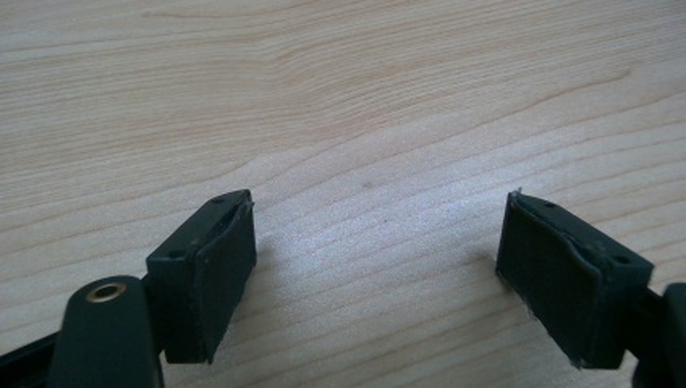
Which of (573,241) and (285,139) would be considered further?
(285,139)

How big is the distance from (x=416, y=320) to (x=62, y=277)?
0.109 meters

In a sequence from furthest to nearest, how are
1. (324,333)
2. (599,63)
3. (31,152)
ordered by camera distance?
1. (599,63)
2. (31,152)
3. (324,333)

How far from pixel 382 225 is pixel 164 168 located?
3.13 inches

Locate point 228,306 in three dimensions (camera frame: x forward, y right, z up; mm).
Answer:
(77, -25, -25)

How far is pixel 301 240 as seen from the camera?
0.113 metres

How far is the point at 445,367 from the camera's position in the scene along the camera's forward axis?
0.097 meters

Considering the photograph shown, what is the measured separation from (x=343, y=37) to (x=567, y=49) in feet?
0.321

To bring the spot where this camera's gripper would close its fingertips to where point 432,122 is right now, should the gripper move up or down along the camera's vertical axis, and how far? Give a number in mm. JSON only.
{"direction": "up", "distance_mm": 35}

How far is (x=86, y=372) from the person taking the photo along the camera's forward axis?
0.150 feet

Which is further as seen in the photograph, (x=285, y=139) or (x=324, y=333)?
(x=285, y=139)

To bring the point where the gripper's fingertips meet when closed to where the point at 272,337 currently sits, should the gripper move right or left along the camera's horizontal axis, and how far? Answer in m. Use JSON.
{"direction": "left", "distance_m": 0.030}

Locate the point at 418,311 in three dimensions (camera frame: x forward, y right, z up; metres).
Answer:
(0.104, 0.022, -0.035)

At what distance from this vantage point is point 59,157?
0.126m

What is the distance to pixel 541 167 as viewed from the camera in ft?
0.412

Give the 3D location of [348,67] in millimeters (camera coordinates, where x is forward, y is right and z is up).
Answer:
(147, 2, 53)

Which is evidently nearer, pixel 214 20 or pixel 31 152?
pixel 31 152

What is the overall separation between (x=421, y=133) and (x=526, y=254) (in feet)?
0.211

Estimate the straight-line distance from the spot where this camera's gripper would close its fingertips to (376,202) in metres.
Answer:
0.008

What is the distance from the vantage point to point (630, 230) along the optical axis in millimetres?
115

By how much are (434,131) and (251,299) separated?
8.7cm

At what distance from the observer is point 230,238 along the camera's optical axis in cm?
7.7

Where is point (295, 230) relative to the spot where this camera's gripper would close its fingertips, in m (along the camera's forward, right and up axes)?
(0.001, -0.025, -0.004)

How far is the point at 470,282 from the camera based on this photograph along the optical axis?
10.8 centimetres

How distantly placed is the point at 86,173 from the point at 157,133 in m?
0.028

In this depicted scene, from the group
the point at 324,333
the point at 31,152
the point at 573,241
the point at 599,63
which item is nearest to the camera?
the point at 573,241

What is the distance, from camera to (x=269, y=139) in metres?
0.130
